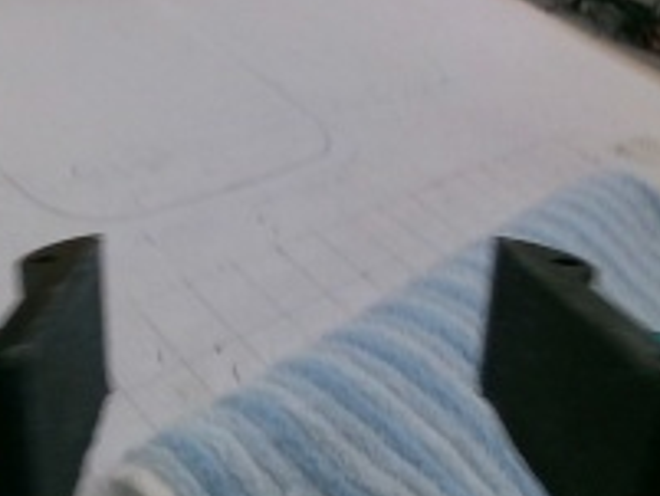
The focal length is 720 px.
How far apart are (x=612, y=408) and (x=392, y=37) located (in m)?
0.389

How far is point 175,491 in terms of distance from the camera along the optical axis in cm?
14.1

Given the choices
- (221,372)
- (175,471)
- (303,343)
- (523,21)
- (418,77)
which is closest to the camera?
(175,471)

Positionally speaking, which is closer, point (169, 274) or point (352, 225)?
point (169, 274)

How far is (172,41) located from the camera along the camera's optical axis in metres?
0.338

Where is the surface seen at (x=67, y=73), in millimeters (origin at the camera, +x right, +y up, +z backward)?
(-108, 72, -281)

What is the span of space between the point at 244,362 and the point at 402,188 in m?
0.131

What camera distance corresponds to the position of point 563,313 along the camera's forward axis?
89mm

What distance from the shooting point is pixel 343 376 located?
17.6cm

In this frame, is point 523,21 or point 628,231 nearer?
point 628,231

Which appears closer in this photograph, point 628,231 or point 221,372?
point 221,372

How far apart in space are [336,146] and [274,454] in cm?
18.0

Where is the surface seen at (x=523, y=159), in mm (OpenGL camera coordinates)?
(92, 43, -365)

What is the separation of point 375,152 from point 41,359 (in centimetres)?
25.8

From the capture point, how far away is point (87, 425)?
0.083 meters

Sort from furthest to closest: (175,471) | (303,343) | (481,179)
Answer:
(481,179) > (303,343) > (175,471)

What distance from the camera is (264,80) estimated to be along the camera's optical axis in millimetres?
336

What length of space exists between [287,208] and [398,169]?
70mm

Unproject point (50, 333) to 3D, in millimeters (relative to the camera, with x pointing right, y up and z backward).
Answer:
(-30, -9, -73)

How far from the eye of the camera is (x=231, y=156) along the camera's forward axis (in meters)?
0.275

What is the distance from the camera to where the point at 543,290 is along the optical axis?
94mm

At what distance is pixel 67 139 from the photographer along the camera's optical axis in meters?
0.246

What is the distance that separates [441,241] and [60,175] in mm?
142
